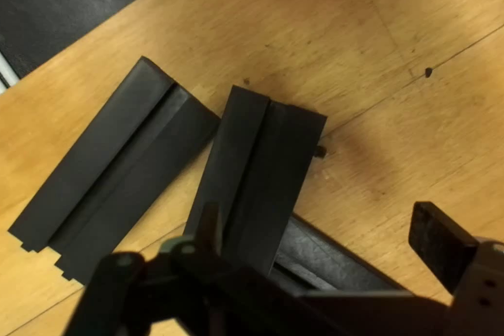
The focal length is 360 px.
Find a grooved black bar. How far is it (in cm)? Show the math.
Location: (139, 92)
Endpoints: (22, 242), (159, 68)
Apparent size = √((159 − 22)² + (242 − 68)²) = 221 px
Real size ≈ 15.0 cm
Distance = focal length × real size / apparent size = 360 × 15.0 / 221 = 24.4 cm
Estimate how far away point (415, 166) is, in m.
0.251
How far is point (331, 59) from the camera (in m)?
0.236
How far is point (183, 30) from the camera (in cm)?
23.1
